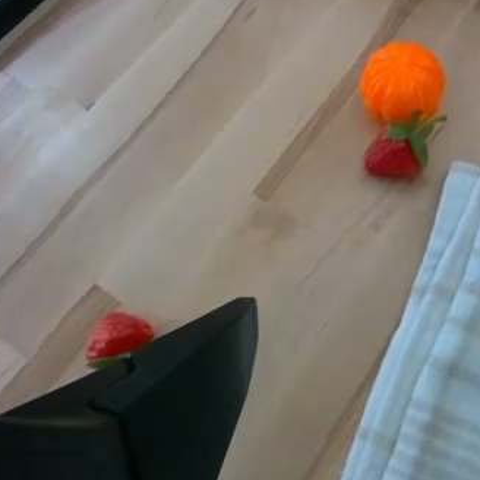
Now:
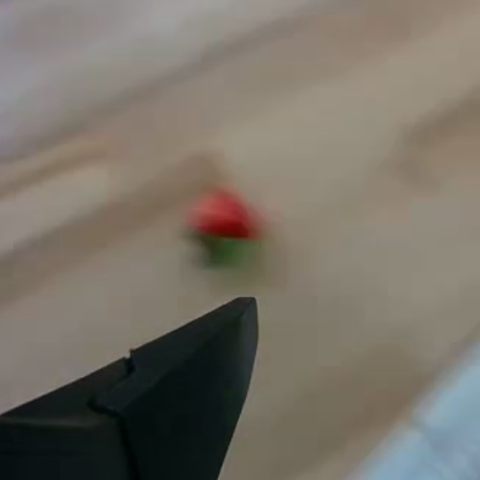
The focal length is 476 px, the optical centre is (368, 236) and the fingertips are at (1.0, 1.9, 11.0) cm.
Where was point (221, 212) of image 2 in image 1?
[114, 331]
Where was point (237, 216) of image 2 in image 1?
[131, 327]
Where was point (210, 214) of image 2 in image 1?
[108, 338]
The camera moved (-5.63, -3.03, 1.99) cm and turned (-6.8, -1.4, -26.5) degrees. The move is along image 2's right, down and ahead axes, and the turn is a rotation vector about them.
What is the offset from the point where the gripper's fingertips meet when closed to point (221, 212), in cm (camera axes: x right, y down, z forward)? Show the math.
Same point in image 1: (114, 331)
Lens distortion: small
Corrected for the turn = (114, 331) rotated by (6.8, 1.4, 26.5) degrees = (126, 156)
Shift in x = 126 - 221 = -95 px
Pixels from centre = 126 - 368 = -242 px
Depth = (focal length * move right - pixels from centre * move ahead) / shift = (476 * (-5.63) - (-242) * 1.99) / (-95) = (-2679.88 - (-481.58)) / (-95) = -2198.3 / (-95) = 23.1 cm
Right of the camera = (x - centre x) * depth / focal length = (221 - 368) * 23.1 / 476 = -7.1 cm
Down from the camera = (y - centre y) * depth / focal length = (212 - 236) * 23.1 / 476 = -1.2 cm
From the fingertips = (right, down, depth) - fingertips = (-7.1, -1.2, 23.1) - (1.0, 1.9, 11.0) = (-8.1, -3.1, 12.1) cm
Between the fingers? no
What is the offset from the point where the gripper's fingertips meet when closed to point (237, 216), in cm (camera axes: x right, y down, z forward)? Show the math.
Same point in image 1: (131, 327)
Lens distortion: small
Corrected for the turn = (131, 327) rotated by (6.8, 1.4, 26.5) degrees = (143, 160)
Shift in x = 143 - 237 = -94 px
Pixels from centre = 143 - 368 = -225 px
Depth = (focal length * move right - pixels from centre * move ahead) / shift = (476 * (-5.63) - (-225) * 1.99) / (-94) = (-2679.88 - (-447.75)) / (-94) = -2232.13 / (-94) = 23.7 cm
Right of the camera = (x - centre x) * depth / focal length = (237 - 368) * 23.7 / 476 = -6.5 cm
Down from the camera = (y - centre y) * depth / focal length = (216 - 236) * 23.7 / 476 = -1.0 cm
From the fingertips = (right, down, depth) - fingertips = (-6.5, -1.0, 23.7) - (1.0, 1.9, 11.0) = (-7.5, -2.9, 12.7) cm
Between the fingers? no
